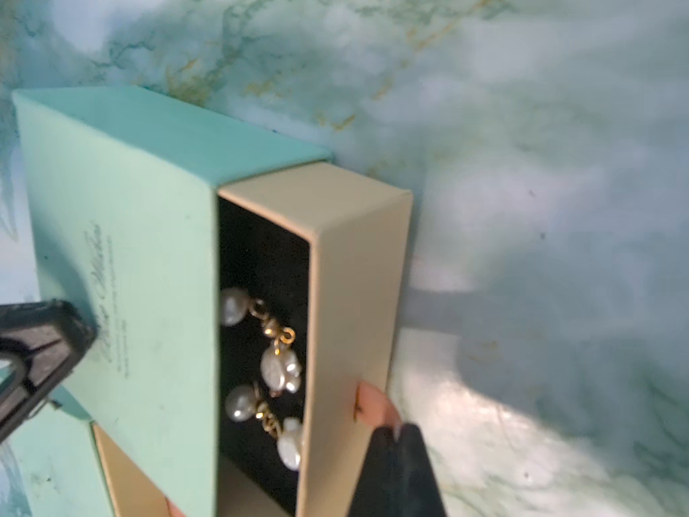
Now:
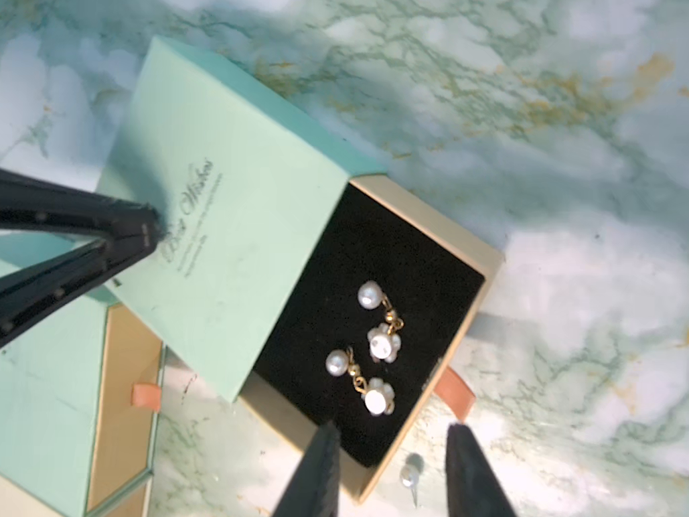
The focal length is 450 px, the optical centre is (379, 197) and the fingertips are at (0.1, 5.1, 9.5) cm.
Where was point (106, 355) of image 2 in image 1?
[110, 476]
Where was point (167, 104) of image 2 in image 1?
[48, 169]
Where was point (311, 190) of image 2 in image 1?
[184, 223]
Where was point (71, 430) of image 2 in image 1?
out of view
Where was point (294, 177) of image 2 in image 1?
[164, 212]
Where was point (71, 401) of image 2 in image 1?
out of view
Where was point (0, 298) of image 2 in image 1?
out of view
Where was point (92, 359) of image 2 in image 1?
[100, 484]
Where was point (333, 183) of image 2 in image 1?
[200, 205]
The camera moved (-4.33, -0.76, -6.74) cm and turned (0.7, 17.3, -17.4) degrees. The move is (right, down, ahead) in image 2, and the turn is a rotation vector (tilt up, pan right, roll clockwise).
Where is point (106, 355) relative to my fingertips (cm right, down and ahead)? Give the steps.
In image 1: (110, 476)
Lens distortion: small
With the camera's turn undone = (110, 476) rotated by (-0.7, -17.3, 17.4) degrees = (-236, 427)
Parallax in x = -236 − 106 = -342 px
Pixels from centre = -236 − 379 = -615 px
Depth = (focal length × move right − pixels from centre × move ahead) ÷ parallax = (450 × (-4.33) − (-615) × (-6.74)) ÷ (-342) = (-1948.5 − 4145.1) ÷ (-342) = -6093.6 ÷ (-342) = 17.8 cm
Right of the camera ≈ -10.9 cm
Down from the camera ≈ 5.9 cm
Offset = (right, down, depth) − fingertips = (-10.9, 5.9, 17.8) − (0.1, 5.1, 9.5) = (-11.0, 0.8, 8.3) cm
Between the fingers? no
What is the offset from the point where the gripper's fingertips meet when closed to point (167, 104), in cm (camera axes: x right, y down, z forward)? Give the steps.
In image 1: (48, 169)
Lens distortion: small
With the camera's turn undone = (48, 169) rotated by (-0.7, -17.3, 17.4) degrees = (-192, 9)
Parallax in x = -192 − 167 = -359 px
Pixels from centre = -192 − 379 = -571 px
Depth = (focal length × move right − pixels from centre × move ahead) ÷ parallax = (450 × (-4.33) − (-571) × (-6.74)) ÷ (-359) = (-1948.5 − 3848.54) ÷ (-359) = -5797.04 ÷ (-359) = 16.1 cm
Right of the camera ≈ -7.7 cm
Down from the camera ≈ -3.1 cm
Offset = (right, down, depth) − fingertips = (-7.7, -3.1, 16.1) − (0.1, 5.1, 9.5) = (-7.8, -8.2, 6.6) cm
Between the fingers? no
